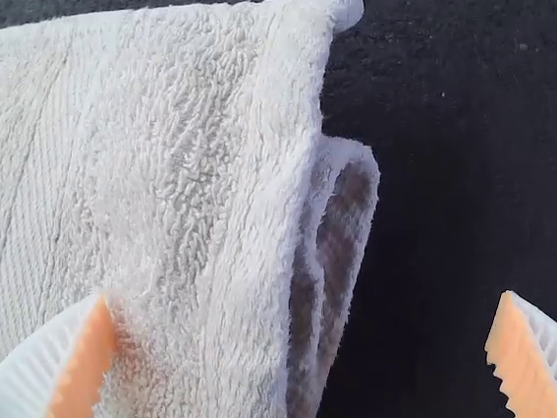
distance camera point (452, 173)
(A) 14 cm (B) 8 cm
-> A
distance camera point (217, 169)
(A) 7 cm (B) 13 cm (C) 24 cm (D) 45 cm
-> B
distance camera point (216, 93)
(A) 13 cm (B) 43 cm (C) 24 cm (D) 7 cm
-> A
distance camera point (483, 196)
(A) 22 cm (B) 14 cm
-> B
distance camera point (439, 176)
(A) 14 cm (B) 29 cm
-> A
